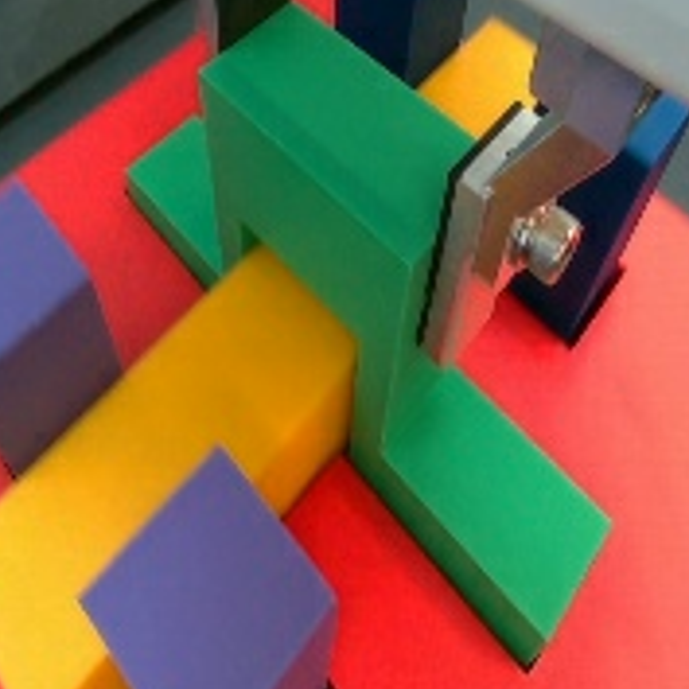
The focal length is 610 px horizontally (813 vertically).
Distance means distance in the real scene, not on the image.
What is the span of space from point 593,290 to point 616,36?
0.12 meters

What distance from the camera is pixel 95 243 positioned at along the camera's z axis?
19.3 cm

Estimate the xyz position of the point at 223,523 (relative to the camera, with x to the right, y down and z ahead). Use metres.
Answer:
(-0.020, 0.022, 0.099)

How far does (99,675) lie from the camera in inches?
4.60

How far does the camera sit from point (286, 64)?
13.7 cm

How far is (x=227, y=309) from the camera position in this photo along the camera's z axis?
150 mm

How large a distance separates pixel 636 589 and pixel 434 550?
0.05 m

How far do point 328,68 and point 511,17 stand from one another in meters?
0.25

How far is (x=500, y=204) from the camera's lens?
0.11 meters

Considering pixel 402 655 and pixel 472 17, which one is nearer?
pixel 402 655

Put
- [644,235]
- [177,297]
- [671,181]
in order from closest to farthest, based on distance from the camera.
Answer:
[177,297] → [644,235] → [671,181]

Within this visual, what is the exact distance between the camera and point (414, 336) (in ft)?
0.44

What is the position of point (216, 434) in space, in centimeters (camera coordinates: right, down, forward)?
(-2.9, 1.5, 13.6)

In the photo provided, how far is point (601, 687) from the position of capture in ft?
0.48

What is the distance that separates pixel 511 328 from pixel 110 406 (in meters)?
0.12

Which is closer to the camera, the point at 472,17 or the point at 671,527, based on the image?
the point at 671,527

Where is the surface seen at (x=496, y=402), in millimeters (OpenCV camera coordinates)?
(43, 13, 178)

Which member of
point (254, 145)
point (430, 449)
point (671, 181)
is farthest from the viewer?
point (671, 181)

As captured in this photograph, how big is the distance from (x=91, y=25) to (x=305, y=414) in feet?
0.81

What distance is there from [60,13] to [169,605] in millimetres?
281

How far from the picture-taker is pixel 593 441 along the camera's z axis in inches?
6.86

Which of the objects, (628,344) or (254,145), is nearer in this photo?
(254,145)

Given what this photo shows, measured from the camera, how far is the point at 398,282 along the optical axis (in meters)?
0.12
